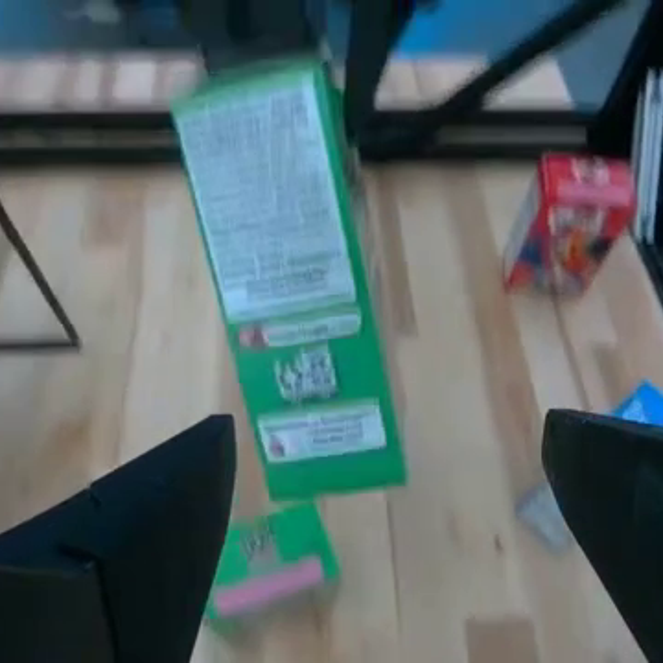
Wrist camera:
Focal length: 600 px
Query: If the image were mirrored left to right before planning, on which side, right or left, would the red cereal box at (579, 201) appear?
A: left B: right
Result: A: left
Query: Suppose a half-photo thumbnail must include the red cereal box at (579, 201). Which half, left or right, should it show?
A: right B: left
Result: A: right
